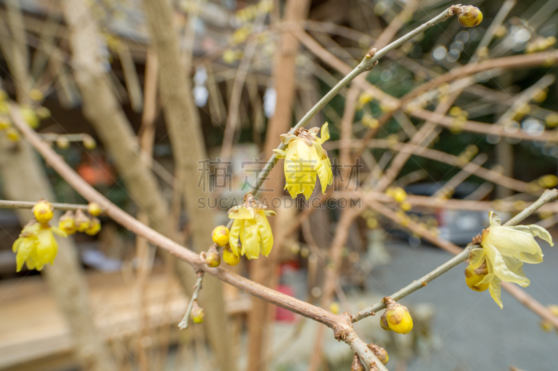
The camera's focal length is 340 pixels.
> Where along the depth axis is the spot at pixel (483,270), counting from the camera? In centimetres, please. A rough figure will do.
It's about 12 centimetres away.
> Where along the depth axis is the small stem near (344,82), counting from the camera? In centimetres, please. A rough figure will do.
It's about 11 centimetres away.
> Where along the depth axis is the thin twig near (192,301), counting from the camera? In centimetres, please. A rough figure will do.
It's about 13 centimetres away.
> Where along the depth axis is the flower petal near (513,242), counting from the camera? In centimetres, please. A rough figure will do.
It's about 12 centimetres away.
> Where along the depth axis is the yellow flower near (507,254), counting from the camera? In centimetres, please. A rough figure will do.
It's about 12 centimetres away.
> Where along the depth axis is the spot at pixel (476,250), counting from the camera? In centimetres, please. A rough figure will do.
It's about 12 centimetres away.
